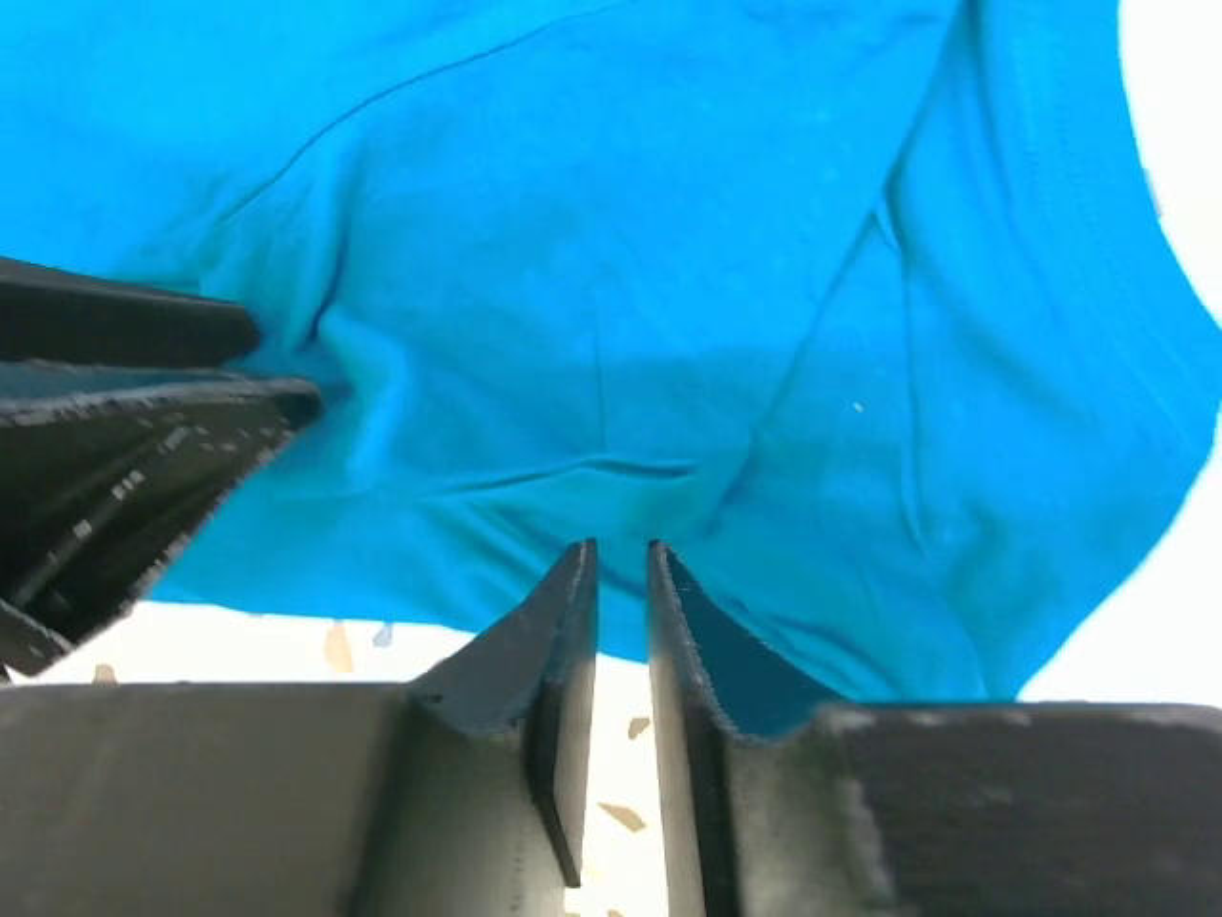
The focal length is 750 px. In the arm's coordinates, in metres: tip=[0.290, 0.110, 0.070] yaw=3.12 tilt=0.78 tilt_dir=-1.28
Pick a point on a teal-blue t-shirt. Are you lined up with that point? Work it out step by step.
Teal-blue t-shirt: pixel (799, 291)
Where the gripper would land if lowered straight down: (679, 511)
Offset right in the image ≈ 0.030 m
Offset up in the image ≈ 0.057 m
Image right, in the arm's axes = (cos(yaw), sin(yaw)) = (cos(3.12), sin(3.12)) = (-1.000, 0.022)
Image up, in the arm's axes = (-sin(yaw), cos(yaw)) = (-0.022, -1.000)
Move = offset right * image right + offset up * image up = 0.030 * (-1.000, 0.022) + 0.057 * (-0.022, -1.000) = (-0.031, -0.056) m
Goal = tip + move = (0.290, 0.110) + (-0.031, -0.056) = (0.259, 0.054) m
Length of the move = sqrt((-0.031)^2 + (-0.056)^2) = 0.064 m
Lined up (within 0.02 m)? 0.064 >= 0.02, so no
